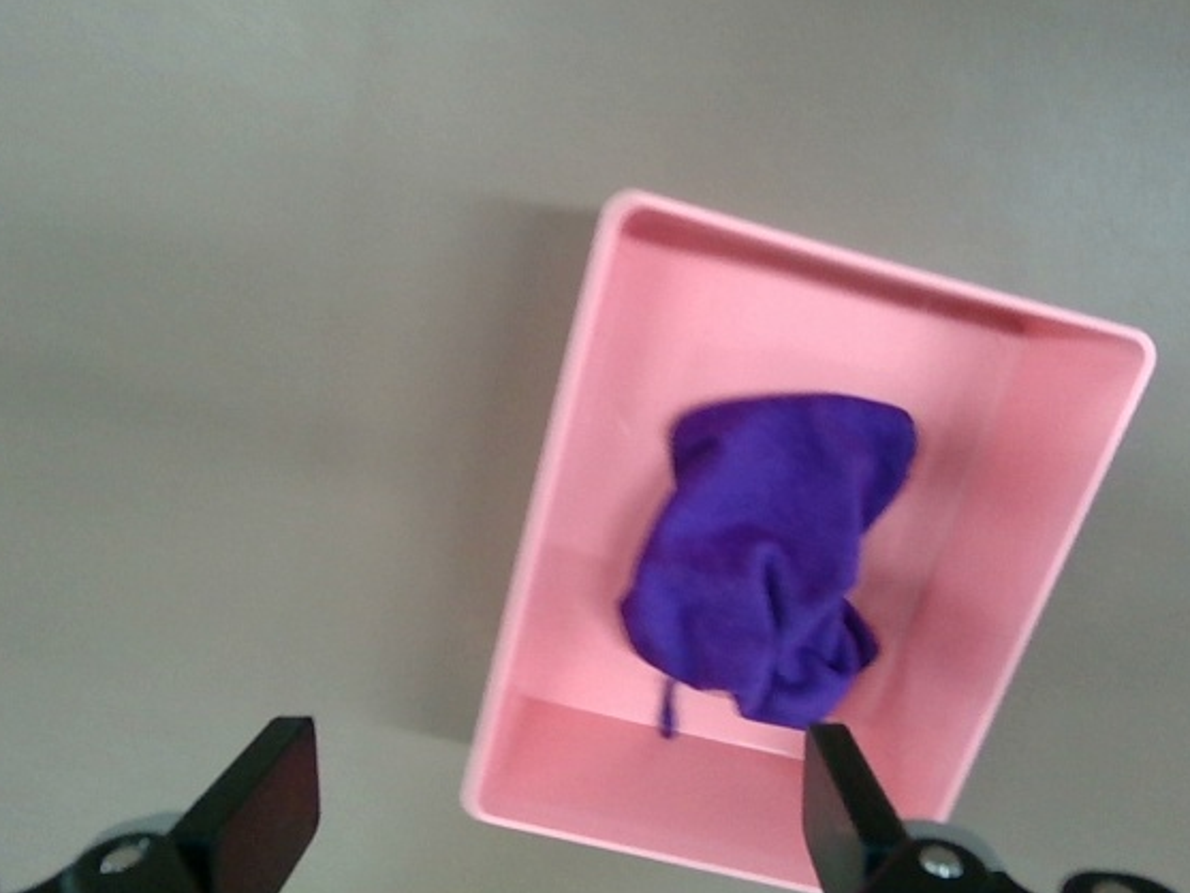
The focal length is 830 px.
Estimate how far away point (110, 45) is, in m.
0.411
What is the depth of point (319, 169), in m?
0.427
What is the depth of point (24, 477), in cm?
48.2
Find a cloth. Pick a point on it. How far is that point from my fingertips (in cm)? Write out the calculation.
Where the fingertips would meet: at (570, 740), depth ≈ 16.4 cm
Cloth: at (772, 552), depth ≈ 43.9 cm
Forward = object depth - fingertip depth = 43.9 - 16.4 = 27.5 cm
Right of the fingertips ≈ 8.9 cm
Down from the fingertips ≈ 0.0 cm
Straight-line distance = √(forward² + right² + down²) = √(27.5² + 8.9² + 0.0²) = 28.9 cm
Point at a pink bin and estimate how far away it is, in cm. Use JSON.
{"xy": [580, 479], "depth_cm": 47.6}
